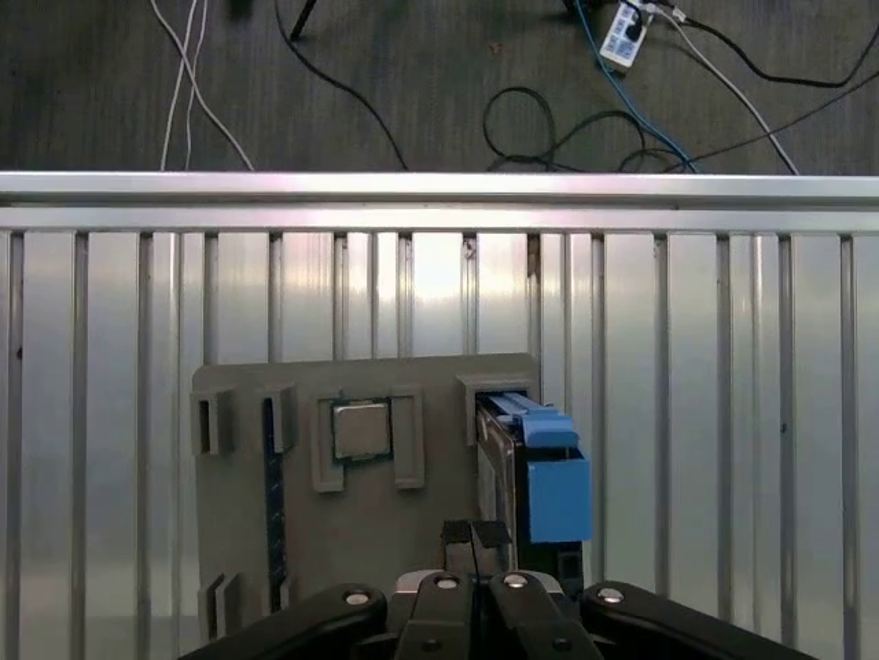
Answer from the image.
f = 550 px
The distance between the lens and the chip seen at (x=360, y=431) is 32 centimeters.
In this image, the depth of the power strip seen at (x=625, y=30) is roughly 118 centimeters.
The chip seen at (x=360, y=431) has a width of 3 centimeters.
